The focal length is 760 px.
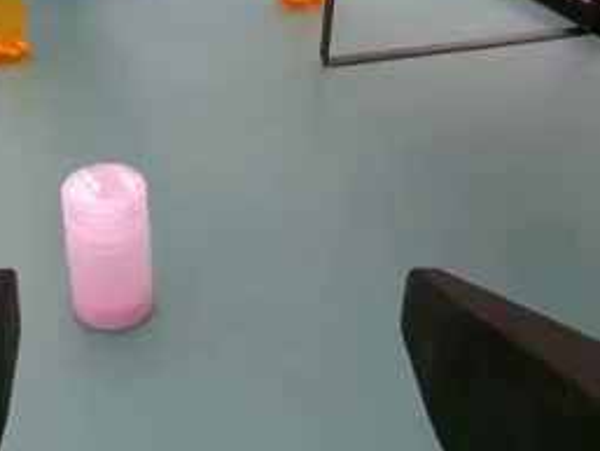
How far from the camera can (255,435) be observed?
265 mm

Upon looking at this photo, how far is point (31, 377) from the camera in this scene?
0.272 meters

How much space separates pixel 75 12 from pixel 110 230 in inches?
14.33

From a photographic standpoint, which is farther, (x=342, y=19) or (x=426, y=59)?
(x=342, y=19)

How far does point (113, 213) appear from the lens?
10.51 inches

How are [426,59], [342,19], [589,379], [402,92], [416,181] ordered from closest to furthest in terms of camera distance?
[589,379]
[416,181]
[402,92]
[426,59]
[342,19]

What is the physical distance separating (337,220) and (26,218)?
0.490ft

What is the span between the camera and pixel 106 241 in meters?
0.272

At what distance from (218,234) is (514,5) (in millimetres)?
379

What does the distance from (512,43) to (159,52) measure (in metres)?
0.247

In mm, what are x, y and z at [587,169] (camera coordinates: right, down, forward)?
(144, -30, 428)

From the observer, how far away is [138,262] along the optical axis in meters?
0.285

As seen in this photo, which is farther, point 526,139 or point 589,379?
point 526,139

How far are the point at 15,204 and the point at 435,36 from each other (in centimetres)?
33.4

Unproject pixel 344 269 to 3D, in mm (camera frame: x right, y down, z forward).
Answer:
(17, 19, 341)

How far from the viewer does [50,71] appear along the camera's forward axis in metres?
0.485

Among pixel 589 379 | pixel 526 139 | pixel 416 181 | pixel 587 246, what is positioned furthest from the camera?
pixel 526 139

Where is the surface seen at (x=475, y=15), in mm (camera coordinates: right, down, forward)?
(128, -160, 600)

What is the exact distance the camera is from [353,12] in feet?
1.953

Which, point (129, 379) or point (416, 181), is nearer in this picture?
point (129, 379)

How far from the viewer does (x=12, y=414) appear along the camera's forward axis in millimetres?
258

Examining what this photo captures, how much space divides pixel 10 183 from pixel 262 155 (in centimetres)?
13.7

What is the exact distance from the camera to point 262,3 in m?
0.604
